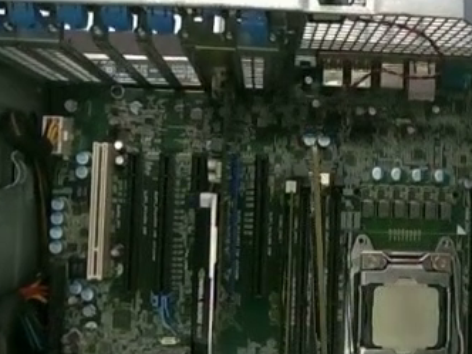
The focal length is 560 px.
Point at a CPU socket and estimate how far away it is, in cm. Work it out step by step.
Pixel: (407, 319)
Endpoints: (356, 308), (459, 308)
Apparent size = 459 − 356 = 103 px
Actual size ≈ 6.9 cm
Distance = focal length × actual size ÷ apparent size = 560 × 6.9 ÷ 103 = 37.5 cm
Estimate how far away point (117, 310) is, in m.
0.360
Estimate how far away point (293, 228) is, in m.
0.368
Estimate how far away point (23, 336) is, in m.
0.320
